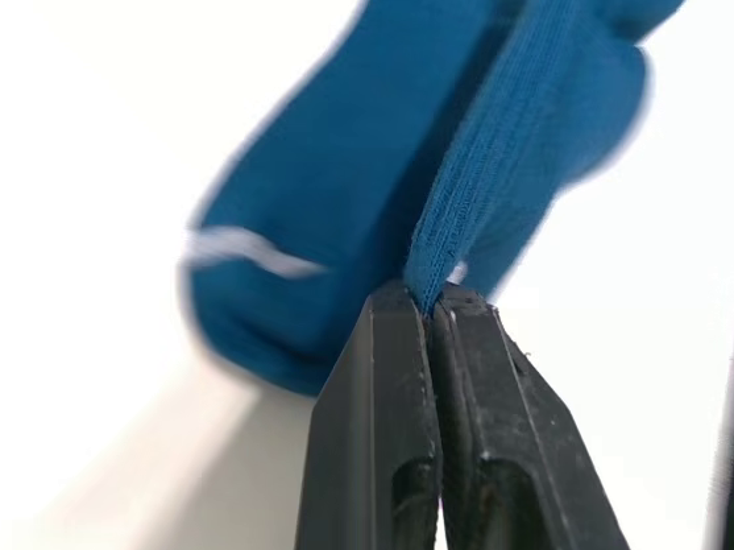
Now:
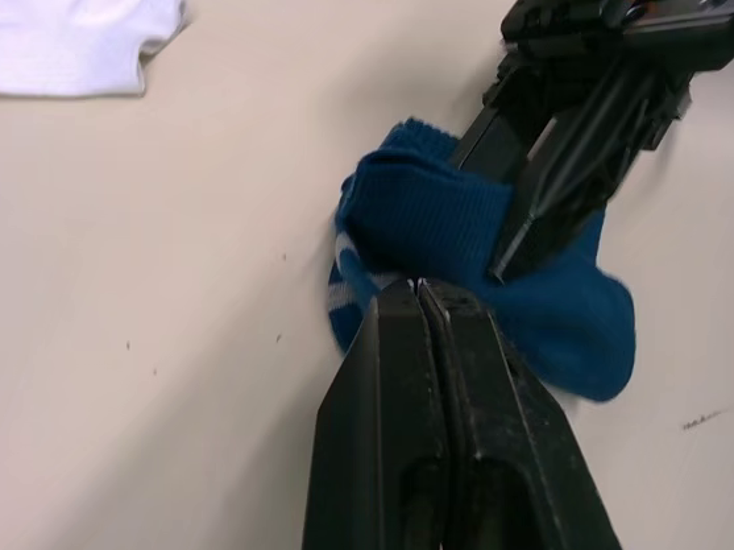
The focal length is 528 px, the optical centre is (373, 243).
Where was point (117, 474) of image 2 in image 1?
out of view
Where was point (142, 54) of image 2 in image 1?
out of view
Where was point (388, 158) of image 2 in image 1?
moved
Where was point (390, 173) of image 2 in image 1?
moved
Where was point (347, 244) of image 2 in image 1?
moved
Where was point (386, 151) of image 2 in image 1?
moved
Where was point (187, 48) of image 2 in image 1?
out of view
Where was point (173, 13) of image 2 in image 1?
out of view
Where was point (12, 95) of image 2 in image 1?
out of view
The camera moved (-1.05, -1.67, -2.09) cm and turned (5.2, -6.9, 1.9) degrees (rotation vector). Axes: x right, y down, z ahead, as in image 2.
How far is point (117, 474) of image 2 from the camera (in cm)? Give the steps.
In image 1: out of view, so can't triangulate
Depth ≈ 14.0 cm
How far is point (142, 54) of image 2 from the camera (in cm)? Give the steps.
In image 1: out of view, so can't triangulate
Depth ≈ 23.9 cm
